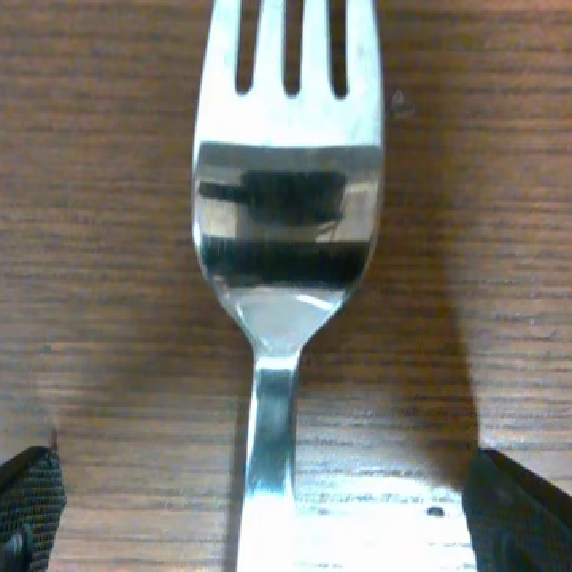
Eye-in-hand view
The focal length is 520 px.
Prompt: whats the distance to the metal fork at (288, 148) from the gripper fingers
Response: 5.8 centimetres

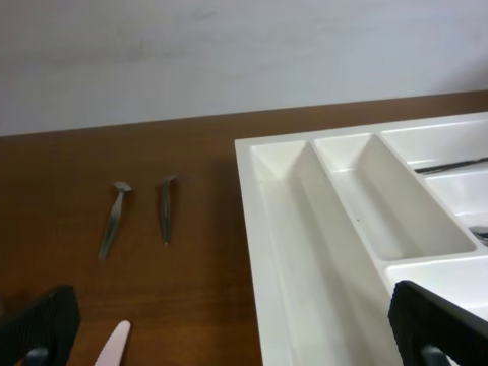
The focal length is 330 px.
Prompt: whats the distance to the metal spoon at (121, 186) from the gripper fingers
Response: 37.4 centimetres

